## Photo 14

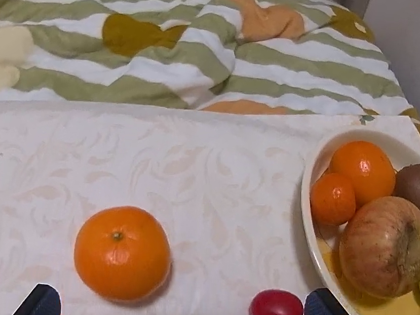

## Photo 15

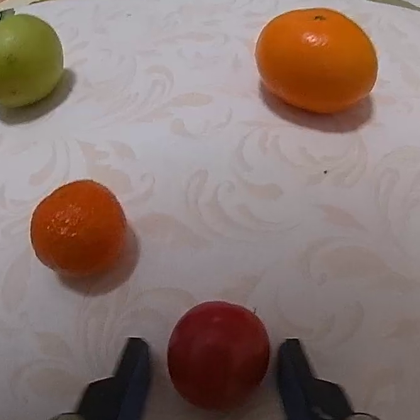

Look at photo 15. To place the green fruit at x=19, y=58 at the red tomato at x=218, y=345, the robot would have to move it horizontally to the right in the image.
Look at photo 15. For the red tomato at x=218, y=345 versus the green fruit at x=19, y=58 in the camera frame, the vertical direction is down.
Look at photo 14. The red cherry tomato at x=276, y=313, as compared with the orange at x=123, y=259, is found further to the right in the image.
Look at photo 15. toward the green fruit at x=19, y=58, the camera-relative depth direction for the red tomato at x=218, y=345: farther
